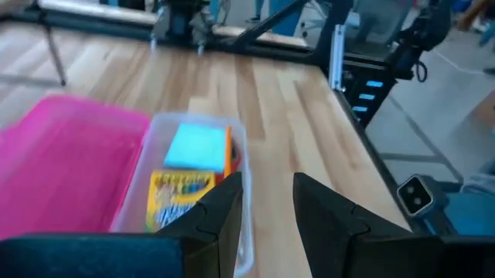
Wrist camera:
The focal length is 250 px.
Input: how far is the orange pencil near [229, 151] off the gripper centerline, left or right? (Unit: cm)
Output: 3.8 left
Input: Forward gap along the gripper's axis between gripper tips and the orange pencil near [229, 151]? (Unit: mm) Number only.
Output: 212
